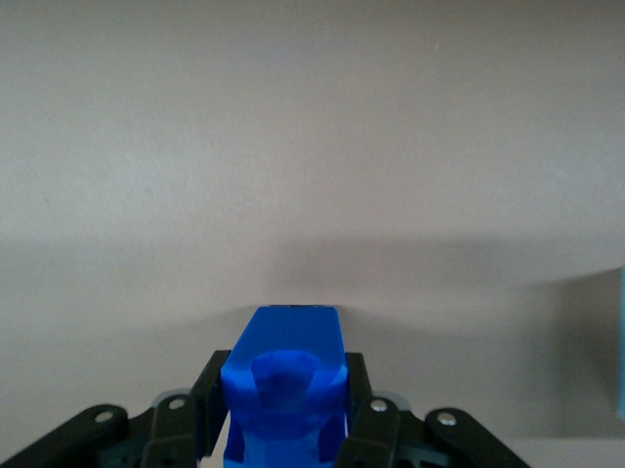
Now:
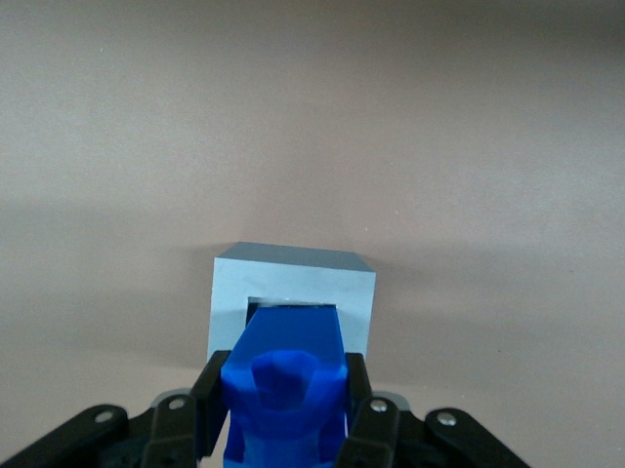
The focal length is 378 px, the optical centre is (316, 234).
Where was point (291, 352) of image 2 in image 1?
moved
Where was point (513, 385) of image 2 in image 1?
out of view
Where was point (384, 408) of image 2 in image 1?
on the gripper
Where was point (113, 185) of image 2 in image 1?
[464, 214]
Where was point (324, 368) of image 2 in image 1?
moved
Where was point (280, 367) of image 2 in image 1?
moved
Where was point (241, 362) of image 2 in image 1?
on the gripper
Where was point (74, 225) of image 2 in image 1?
[419, 270]
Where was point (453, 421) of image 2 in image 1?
on the gripper
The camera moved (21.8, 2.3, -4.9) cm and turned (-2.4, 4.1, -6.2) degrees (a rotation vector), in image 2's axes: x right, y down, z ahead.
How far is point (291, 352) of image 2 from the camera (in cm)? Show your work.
Same point in image 1: it moved, so can't triangulate
Estimated depth ~ 15.0 cm
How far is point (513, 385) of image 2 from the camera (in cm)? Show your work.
Same point in image 1: out of view, so can't triangulate
Estimated depth ~ 30.8 cm
